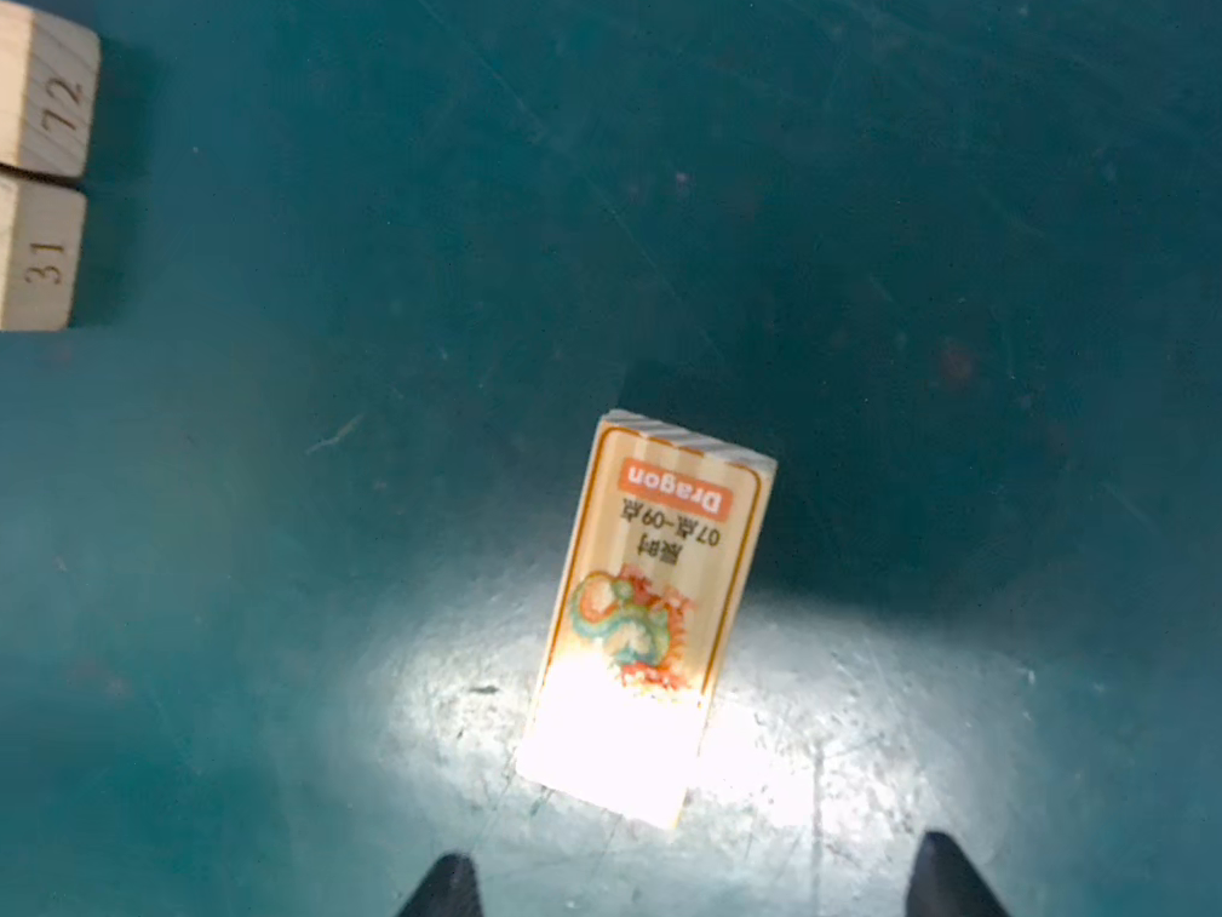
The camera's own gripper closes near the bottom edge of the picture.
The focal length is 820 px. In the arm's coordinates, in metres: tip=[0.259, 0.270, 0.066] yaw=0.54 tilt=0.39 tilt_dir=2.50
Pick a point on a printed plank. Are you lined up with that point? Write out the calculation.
Printed plank: at (652, 617)
Going straight down, the gripper lands at: (692, 727)
Error right in the image: about -0.007 m
Error up in the image: about 0.018 m
Image right, in the arm's axes = (cos(yaw), sin(yaw)) = (cos(0.54), sin(0.54)) = (0.858, 0.514)
Image up, in the arm's axes = (-sin(yaw), cos(yaw)) = (-0.514, 0.858)
Move = error right * image right + error up * image up = -0.007 * (0.858, 0.514) + 0.018 * (-0.514, 0.858) = (-0.015, 0.012) m
Goal = tip + move = (0.259, 0.270) + (-0.015, 0.012) = (0.244, 0.282) m
Length of the move = sqrt((-0.015)^2 + 0.012^2) = 0.019 m
Lined up (within 0.02 m)? 0.019 < 0.02, so yes
